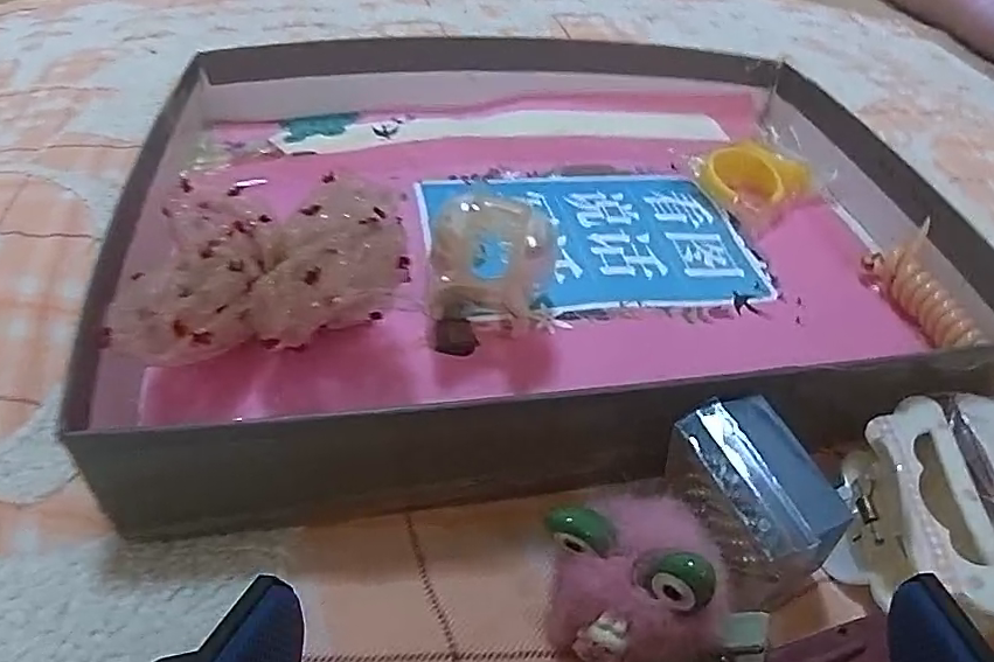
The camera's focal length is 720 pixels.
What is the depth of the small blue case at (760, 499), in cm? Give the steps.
Physical size ≈ 4.8 cm
Edges: (708, 402), (805, 583)
Size in pixels = √((805 − 708)² + (583 − 402)²) = 205 px
Depth = focal length × physical size / size in pixels = 720 × 4.8 / 205 = 16.9 cm
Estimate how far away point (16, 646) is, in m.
0.116
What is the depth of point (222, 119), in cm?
28.3
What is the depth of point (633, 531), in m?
0.141
